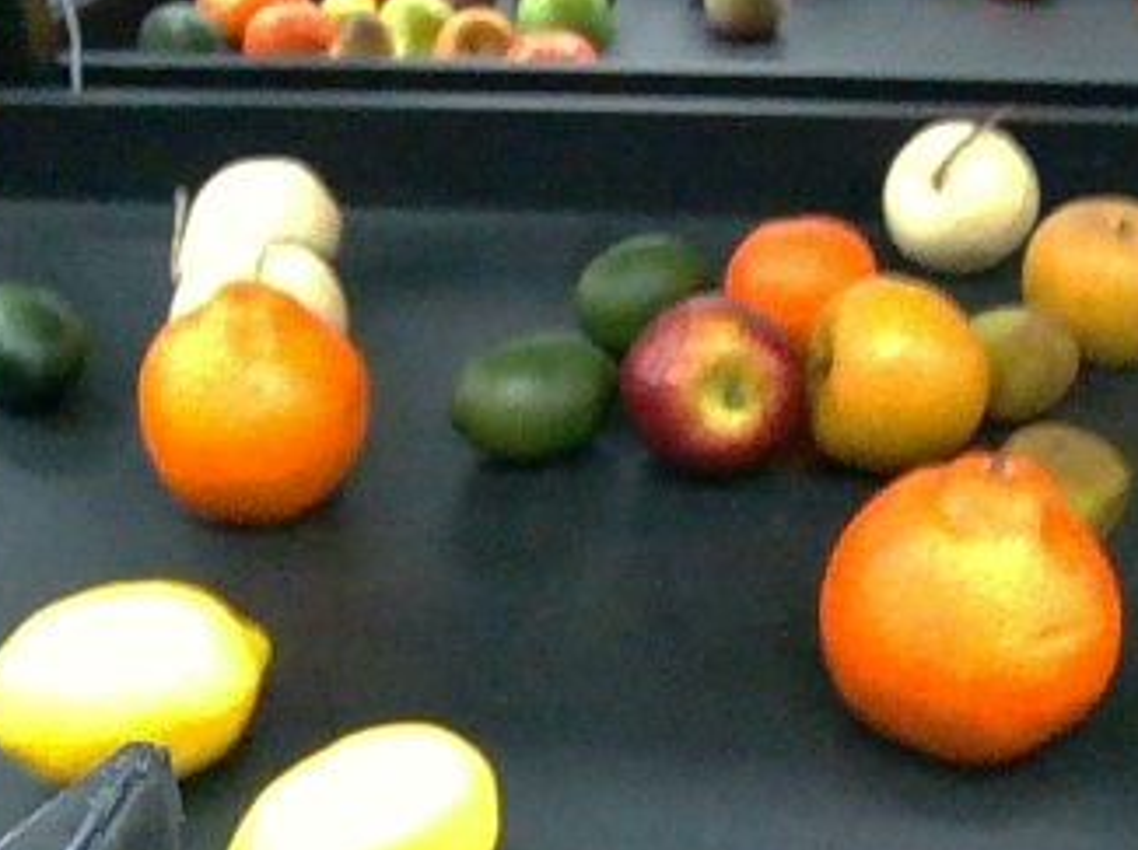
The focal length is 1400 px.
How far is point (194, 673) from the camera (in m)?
0.450
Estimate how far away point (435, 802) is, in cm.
39.8
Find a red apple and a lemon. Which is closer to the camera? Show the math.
Red apple: pixel (709, 372), depth ≈ 62.7 cm
Lemon: pixel (117, 662), depth ≈ 44.1 cm
Comparison: 44.1 < 62.7
Closer: lemon
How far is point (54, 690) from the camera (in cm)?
43.4
